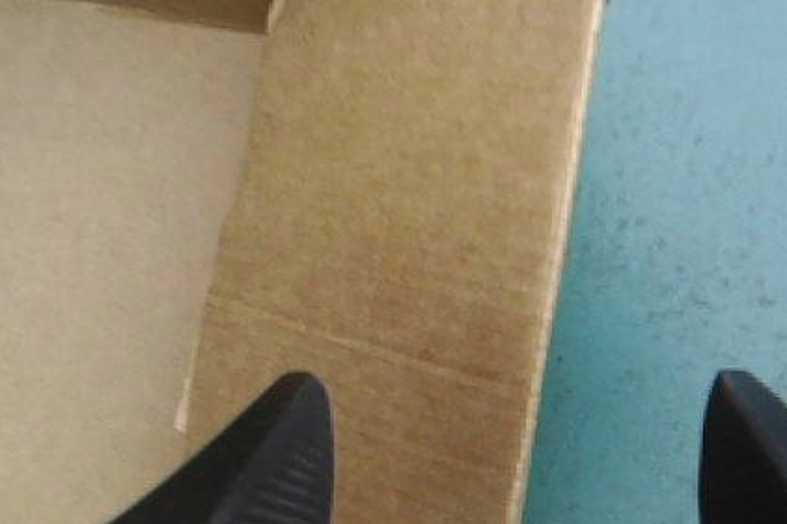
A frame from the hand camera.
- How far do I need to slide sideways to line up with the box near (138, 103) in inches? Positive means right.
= -4.7
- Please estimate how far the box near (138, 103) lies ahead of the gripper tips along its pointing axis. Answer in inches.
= 7.4
